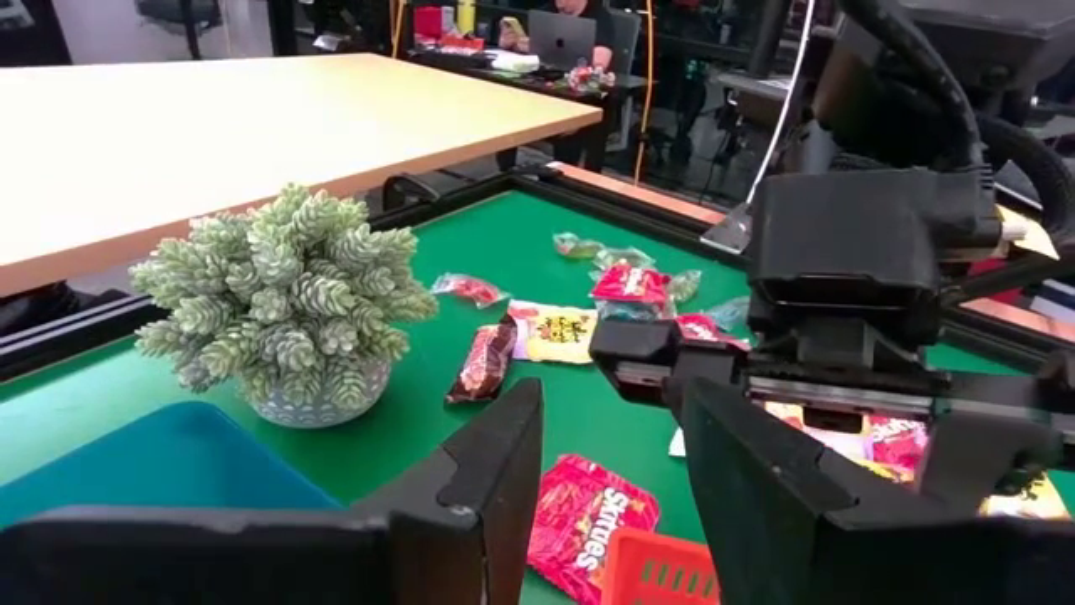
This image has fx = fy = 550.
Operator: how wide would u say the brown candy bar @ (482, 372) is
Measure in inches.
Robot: 1.3 inches
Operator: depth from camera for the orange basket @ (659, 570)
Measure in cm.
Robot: 24.4 centimetres
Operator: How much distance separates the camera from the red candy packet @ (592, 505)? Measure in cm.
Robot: 31.8 centimetres
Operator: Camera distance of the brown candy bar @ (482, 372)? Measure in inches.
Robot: 15.6 inches
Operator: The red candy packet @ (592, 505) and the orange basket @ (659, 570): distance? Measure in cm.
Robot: 7.8 centimetres
